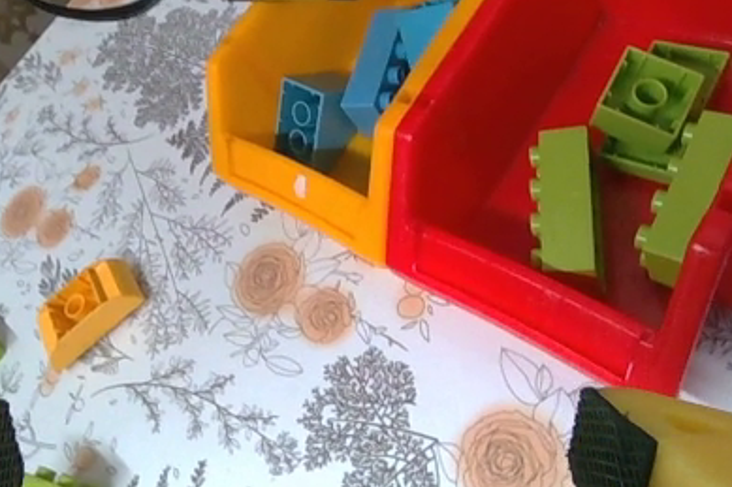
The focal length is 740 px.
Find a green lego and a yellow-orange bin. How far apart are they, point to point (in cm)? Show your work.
Green lego: at (708, 140), depth ≈ 27.2 cm
Yellow-orange bin: at (283, 40), depth ≈ 38.5 cm
Offset across the image ≈ 16.8 cm
Depth offset = 38.5 - 27.2 = 11.3 cm
Distance = √(offset across the image² + depth offset²) = √(16.8² + 11.3²) = 20.2 cm
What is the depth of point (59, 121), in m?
0.547
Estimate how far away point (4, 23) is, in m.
0.675
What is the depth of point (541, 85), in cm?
33.9
